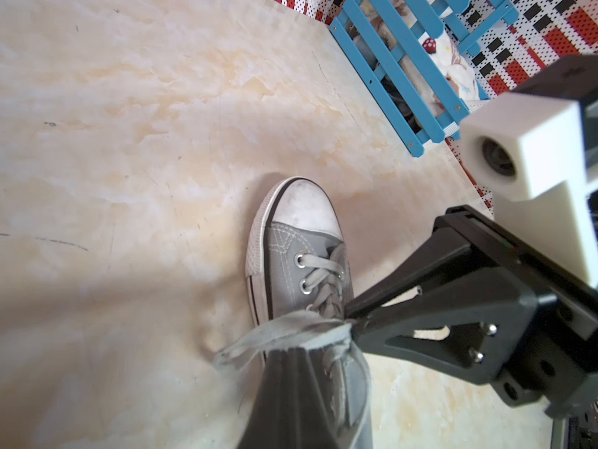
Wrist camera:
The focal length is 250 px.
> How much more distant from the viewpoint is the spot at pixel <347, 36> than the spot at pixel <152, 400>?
Approx. 35.1 cm.
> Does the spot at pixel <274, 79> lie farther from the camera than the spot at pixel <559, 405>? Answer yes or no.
Yes.
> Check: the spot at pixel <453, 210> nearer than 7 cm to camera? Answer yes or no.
No.
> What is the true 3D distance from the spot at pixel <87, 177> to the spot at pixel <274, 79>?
Approx. 24.4 cm.
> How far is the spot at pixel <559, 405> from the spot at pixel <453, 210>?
Approx. 10.6 cm.
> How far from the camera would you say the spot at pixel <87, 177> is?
Approx. 15.1 cm.
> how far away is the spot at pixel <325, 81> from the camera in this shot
Approx. 39.6 cm.
